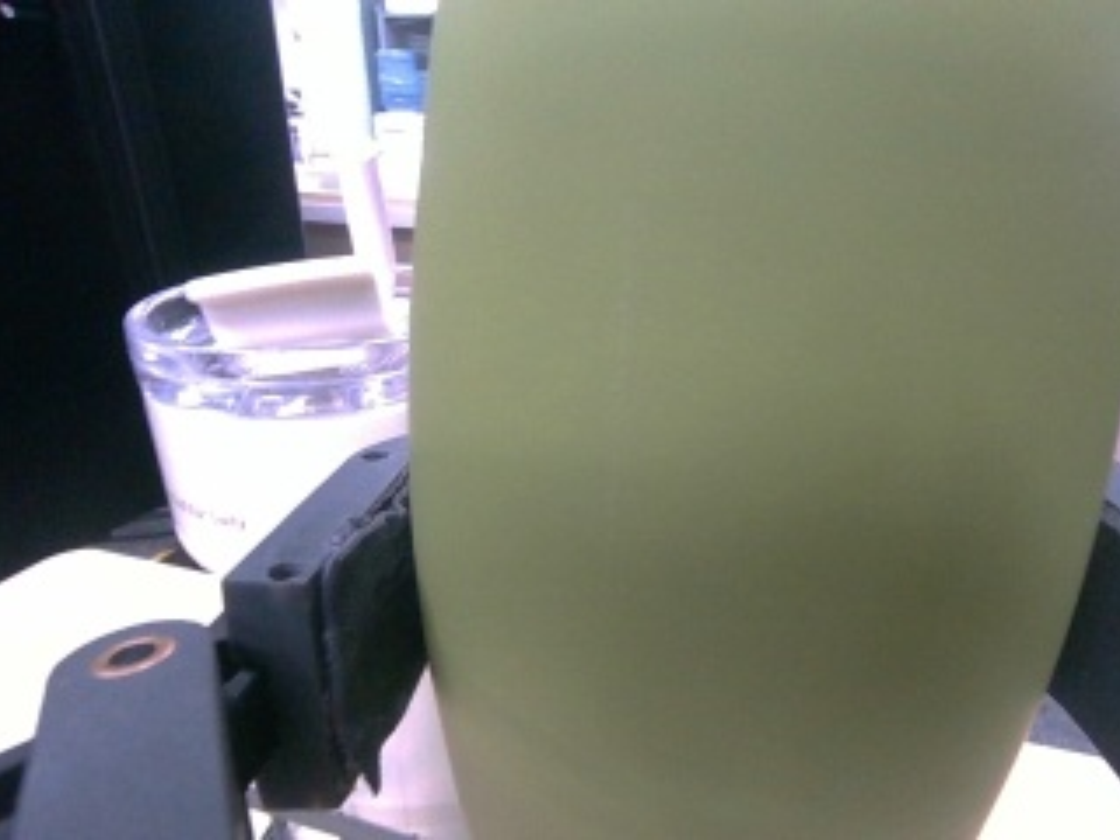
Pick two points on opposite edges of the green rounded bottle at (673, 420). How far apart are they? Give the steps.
Actual span ≈ 5.9 cm
Endpoints: (414, 420), (1118, 420)
Span in the image = 1118 − 414 = 704 px
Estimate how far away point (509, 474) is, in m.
0.061
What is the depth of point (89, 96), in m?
1.158
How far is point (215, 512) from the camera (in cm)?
19.4
